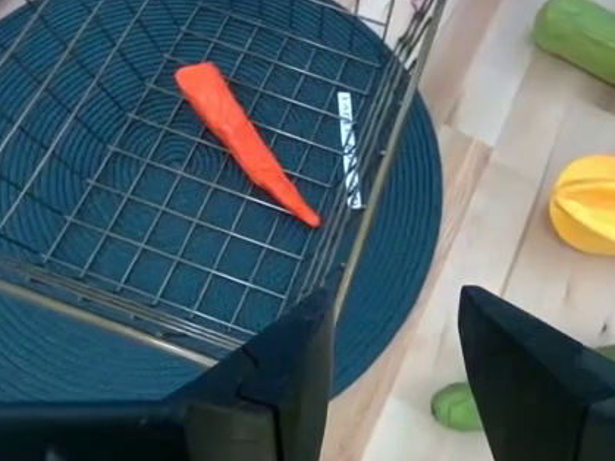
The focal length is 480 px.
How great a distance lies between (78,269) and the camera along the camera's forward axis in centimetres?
32.4

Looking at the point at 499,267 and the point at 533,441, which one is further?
the point at 499,267

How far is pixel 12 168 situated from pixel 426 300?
0.300 metres

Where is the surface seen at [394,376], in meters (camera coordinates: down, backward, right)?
(0.095, -0.307, 0.057)

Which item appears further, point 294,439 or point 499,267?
point 499,267

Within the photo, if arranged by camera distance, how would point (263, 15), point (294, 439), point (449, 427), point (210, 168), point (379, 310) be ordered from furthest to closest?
1. point (263, 15)
2. point (210, 168)
3. point (379, 310)
4. point (449, 427)
5. point (294, 439)

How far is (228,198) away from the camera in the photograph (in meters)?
0.341

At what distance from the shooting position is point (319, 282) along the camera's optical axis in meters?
0.323

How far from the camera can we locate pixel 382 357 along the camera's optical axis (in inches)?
12.23

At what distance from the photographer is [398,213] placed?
0.340 m

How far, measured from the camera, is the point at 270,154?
0.330 metres

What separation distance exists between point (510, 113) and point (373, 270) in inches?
6.98

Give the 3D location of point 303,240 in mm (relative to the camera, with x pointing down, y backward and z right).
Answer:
(7, -332, -2)

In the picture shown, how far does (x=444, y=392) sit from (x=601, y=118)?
0.876ft

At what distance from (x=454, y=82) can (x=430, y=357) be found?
221 millimetres

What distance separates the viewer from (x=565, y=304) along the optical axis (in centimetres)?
32.2

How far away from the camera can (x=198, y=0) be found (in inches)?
15.66

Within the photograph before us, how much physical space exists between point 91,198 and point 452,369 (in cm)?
27.1

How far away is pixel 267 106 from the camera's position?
0.367 meters

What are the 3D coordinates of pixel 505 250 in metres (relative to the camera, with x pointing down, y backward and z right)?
(0.015, -0.335, 0.145)

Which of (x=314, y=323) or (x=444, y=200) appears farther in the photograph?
(x=444, y=200)

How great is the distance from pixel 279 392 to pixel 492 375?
0.142 ft

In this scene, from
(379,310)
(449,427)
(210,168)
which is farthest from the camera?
(210,168)
